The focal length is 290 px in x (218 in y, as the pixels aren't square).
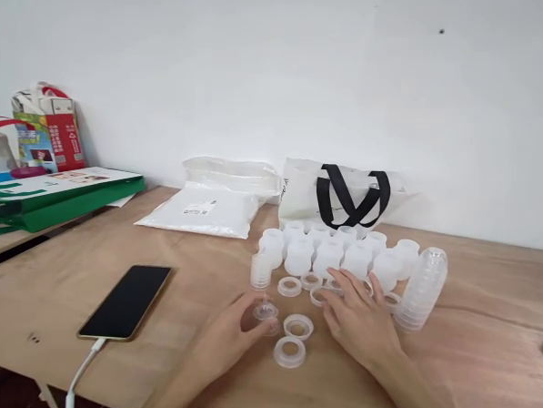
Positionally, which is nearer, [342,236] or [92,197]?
[342,236]

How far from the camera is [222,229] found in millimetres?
675

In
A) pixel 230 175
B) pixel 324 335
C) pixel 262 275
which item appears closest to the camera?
pixel 324 335

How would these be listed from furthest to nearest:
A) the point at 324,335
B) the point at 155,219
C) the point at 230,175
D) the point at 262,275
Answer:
the point at 230,175 → the point at 155,219 → the point at 262,275 → the point at 324,335

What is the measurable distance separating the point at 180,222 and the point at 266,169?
0.279 metres

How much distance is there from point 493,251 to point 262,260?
1.952 feet

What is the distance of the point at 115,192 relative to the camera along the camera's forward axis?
0.829m

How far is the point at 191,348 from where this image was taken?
383mm

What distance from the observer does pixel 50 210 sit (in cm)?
69.1

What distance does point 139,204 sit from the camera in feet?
2.681

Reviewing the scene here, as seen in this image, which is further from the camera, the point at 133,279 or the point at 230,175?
the point at 230,175

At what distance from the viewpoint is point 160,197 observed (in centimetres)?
84.2

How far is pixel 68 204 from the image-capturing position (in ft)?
2.389

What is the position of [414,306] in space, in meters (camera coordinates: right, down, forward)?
(0.218, 0.202, 0.465)

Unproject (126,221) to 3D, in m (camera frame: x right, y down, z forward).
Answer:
(-0.357, 0.054, 0.735)

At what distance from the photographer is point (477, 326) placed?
506mm

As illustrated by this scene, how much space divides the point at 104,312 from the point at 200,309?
231mm

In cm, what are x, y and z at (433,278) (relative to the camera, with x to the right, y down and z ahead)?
(23.3, 13.9, 43.4)

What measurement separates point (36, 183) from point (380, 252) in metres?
0.830

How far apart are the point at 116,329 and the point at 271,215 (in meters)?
0.448

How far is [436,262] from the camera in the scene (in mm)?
429

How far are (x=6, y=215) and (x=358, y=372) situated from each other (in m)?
0.861

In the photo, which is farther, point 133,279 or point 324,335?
point 133,279
